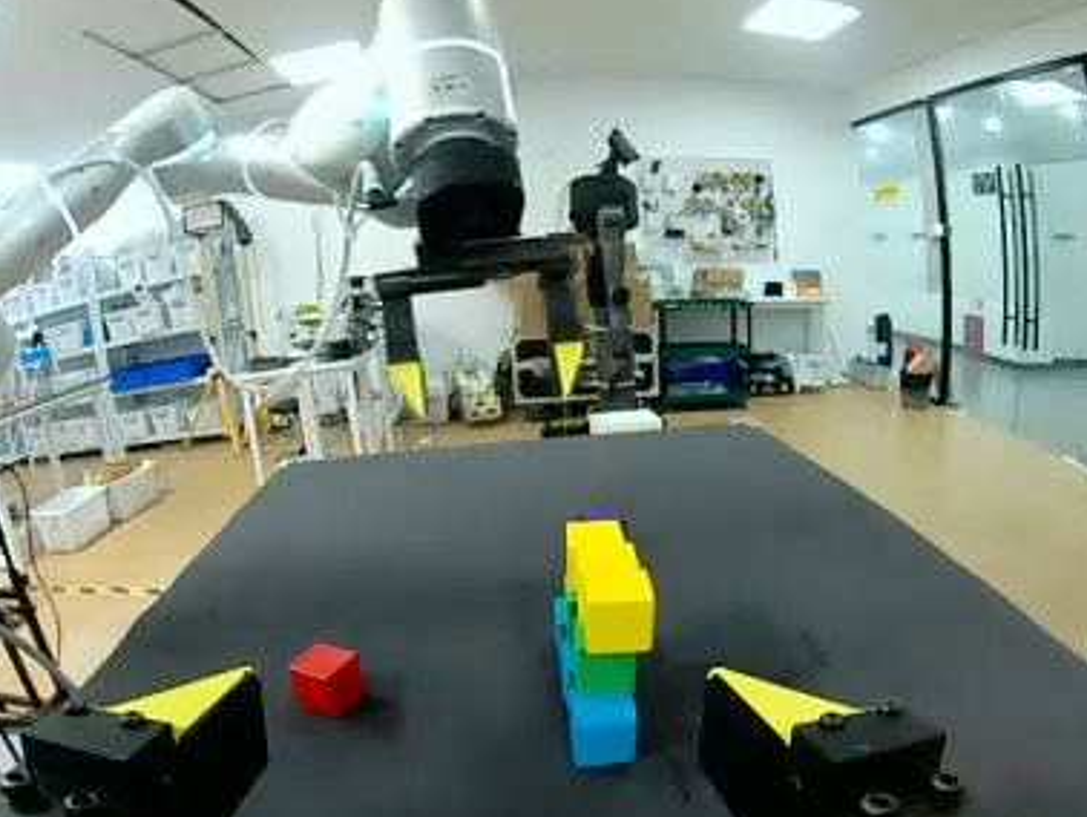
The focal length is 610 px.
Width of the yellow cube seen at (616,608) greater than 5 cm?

nope

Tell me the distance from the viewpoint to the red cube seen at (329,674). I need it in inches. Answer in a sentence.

The red cube seen at (329,674) lies at roughly 12.5 in from the camera.

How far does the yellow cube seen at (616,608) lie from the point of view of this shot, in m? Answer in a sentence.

Relative to the camera, the yellow cube seen at (616,608) sits at a depth of 0.261 m.

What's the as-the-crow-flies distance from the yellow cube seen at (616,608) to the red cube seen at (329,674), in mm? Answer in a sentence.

The distance of the yellow cube seen at (616,608) from the red cube seen at (329,674) is about 167 mm.

